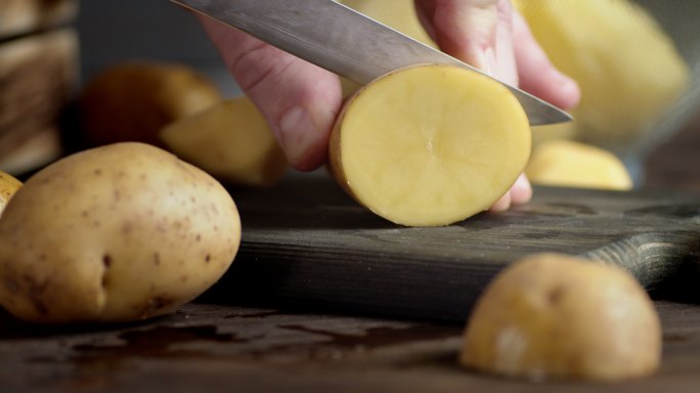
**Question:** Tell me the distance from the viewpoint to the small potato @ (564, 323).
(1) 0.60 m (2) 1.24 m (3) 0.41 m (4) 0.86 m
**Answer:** 3

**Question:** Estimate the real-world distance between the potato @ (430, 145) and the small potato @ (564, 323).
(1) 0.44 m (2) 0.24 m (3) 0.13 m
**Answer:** 3

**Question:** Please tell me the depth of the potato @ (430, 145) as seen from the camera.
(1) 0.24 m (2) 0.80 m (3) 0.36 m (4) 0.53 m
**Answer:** 4

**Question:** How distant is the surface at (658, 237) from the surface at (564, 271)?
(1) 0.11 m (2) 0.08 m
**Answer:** 1

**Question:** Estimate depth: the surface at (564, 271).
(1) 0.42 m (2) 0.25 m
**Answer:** 1

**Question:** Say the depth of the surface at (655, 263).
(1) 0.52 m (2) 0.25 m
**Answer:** 1

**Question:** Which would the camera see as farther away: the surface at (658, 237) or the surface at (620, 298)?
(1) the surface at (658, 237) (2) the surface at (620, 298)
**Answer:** 1

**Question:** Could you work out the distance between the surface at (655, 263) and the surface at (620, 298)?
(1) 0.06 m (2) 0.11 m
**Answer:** 2

